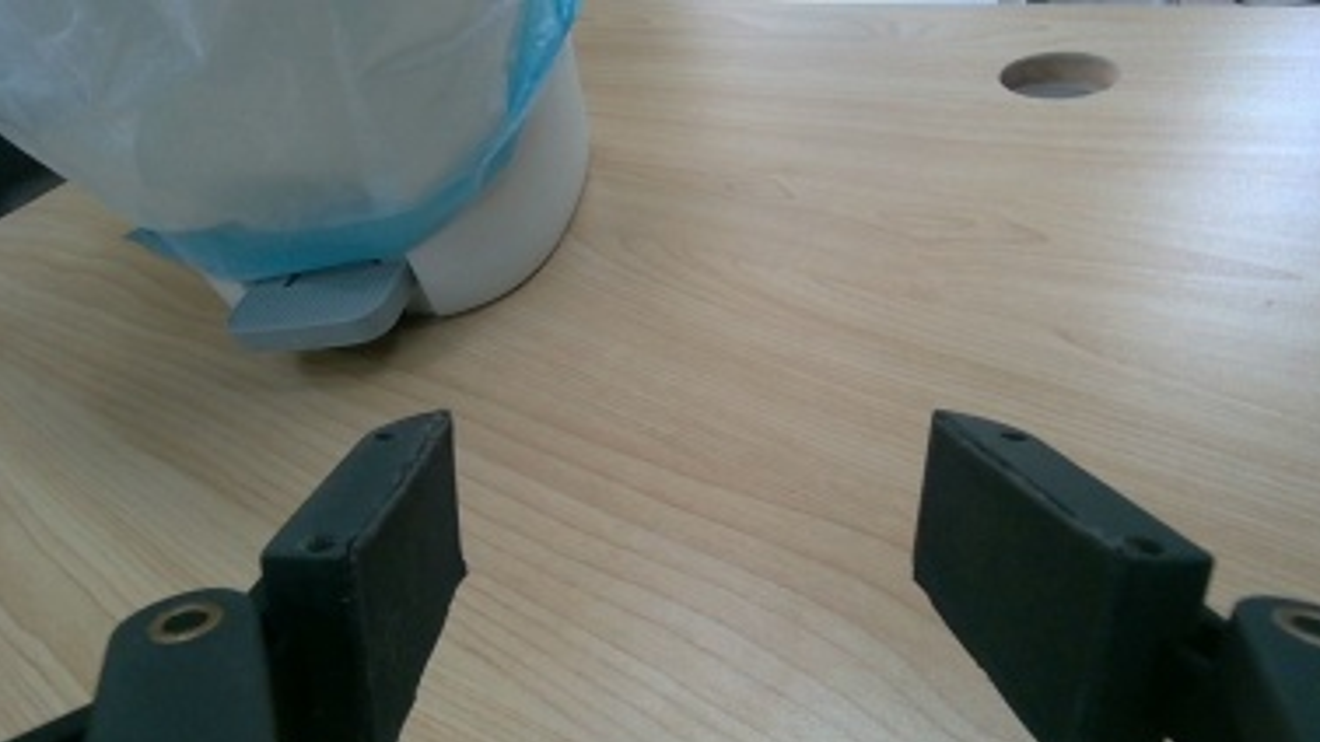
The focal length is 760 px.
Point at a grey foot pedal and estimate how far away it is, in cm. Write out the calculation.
Pixel: (330, 306)
Edges: (229, 325), (408, 295)
Apparent size = √((408 − 229)² + (325 − 295)²) = 181 px
Actual size ≈ 6.7 cm
Depth = focal length × actual size / apparent size = 760 × 6.7 / 181 = 28.1 cm
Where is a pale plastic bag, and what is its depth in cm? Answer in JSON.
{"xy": [285, 131], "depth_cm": 23.0}
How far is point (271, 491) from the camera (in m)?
0.26
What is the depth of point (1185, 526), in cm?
18.6
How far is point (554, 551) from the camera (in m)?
0.22
